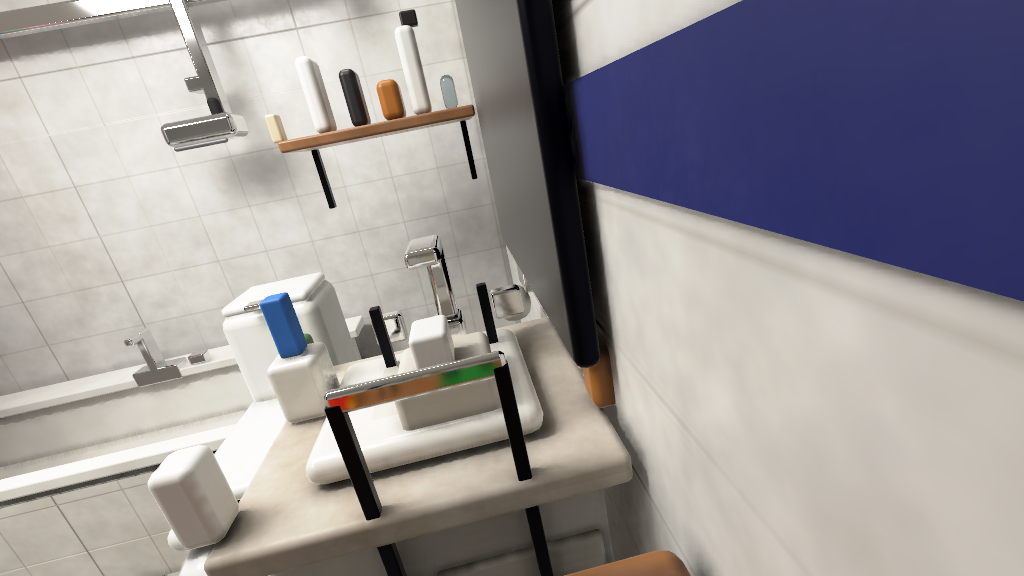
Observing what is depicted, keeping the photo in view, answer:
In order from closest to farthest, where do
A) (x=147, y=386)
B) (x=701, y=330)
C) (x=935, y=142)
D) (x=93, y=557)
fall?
(x=935, y=142), (x=701, y=330), (x=93, y=557), (x=147, y=386)

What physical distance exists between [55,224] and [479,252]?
83.84 inches

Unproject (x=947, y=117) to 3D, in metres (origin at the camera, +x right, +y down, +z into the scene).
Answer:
(0.171, -0.067, 0.178)

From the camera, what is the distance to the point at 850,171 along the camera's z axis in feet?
0.745

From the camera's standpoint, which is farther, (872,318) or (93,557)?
(93,557)

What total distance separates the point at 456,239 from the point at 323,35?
1.177 meters

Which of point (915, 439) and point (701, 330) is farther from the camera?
point (701, 330)

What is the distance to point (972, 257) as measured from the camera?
180mm

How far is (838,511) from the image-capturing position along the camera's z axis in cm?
31.0

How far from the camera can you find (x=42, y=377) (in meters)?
2.487

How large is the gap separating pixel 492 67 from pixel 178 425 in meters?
2.578

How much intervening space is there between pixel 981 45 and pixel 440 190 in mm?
2421

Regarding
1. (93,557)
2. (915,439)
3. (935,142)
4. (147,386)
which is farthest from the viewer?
(147,386)

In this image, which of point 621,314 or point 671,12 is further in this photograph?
point 621,314

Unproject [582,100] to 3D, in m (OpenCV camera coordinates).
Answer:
(0.096, -0.256, 0.619)

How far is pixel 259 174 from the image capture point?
2326mm

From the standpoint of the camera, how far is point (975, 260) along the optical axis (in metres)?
0.180

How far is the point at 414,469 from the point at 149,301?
2429 millimetres

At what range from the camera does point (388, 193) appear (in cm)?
244.2

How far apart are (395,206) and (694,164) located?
2.265 m

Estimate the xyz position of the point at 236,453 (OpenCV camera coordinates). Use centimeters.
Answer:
(-83.9, 50.4, 137.9)

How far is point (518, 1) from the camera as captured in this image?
2.027ft

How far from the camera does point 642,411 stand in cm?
70.6
